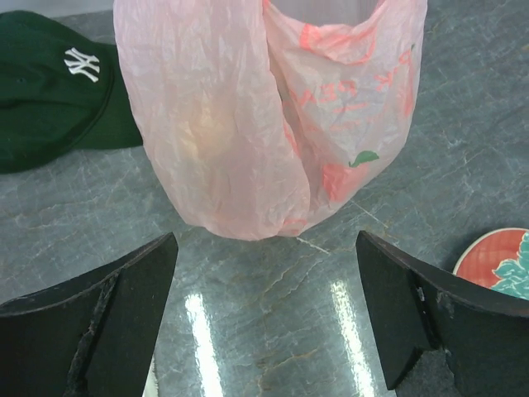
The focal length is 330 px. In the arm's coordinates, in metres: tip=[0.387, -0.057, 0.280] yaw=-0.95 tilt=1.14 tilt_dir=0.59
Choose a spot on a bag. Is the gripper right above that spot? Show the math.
Bag: pixel (269, 113)
Going straight down, the gripper lands at: (252, 269)
Error right in the picture ≈ 0.009 m
Error up in the picture ≈ 0.124 m
Picture right, in the arm's axes = (cos(yaw), sin(yaw)) = (cos(-0.95), sin(-0.95)) = (0.582, -0.813)
Picture up, in the arm's axes = (-sin(yaw), cos(yaw)) = (0.813, 0.582)
Move = error right * picture right + error up * picture up = 0.009 * (0.582, -0.813) + 0.124 * (0.813, 0.582) = (0.106, 0.065) m
Target = tip + move = (0.387, -0.057) + (0.106, 0.065) = (0.493, 0.008) m
Distance to move = sqrt(0.106^2 + 0.065^2) = 0.124 m
Lined up (within 0.02 m)? 0.124 >= 0.02, so no
